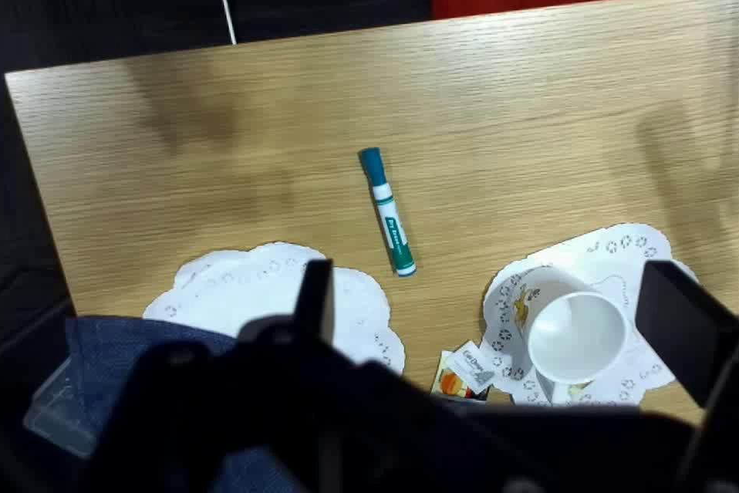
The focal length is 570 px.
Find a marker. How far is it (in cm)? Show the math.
Position in the image: (403, 264)
Opposite edges: (367, 148), (407, 275)
Apparent size = √((407 − 367)² + (275 − 148)²) = 133 px
Real size ≈ 13.3 cm
Depth = focal length × real size ÷ apparent size = 570 × 13.3 ÷ 133 = 57.0 cm
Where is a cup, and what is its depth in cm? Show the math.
Position in the image: (575, 325)
Opposite edges: (524, 274), (600, 375)
Apparent size = √((600 − 524)² + (375 − 274)²) = 126 px
Real size ≈ 11.7 cm
Depth = focal length × real size ÷ apparent size = 570 × 11.7 ÷ 126 = 52.9 cm
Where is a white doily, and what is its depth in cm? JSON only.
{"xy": [235, 287], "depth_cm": 56.5}
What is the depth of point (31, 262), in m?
1.322
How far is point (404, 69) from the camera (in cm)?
51.9
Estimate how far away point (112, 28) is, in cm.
116.2
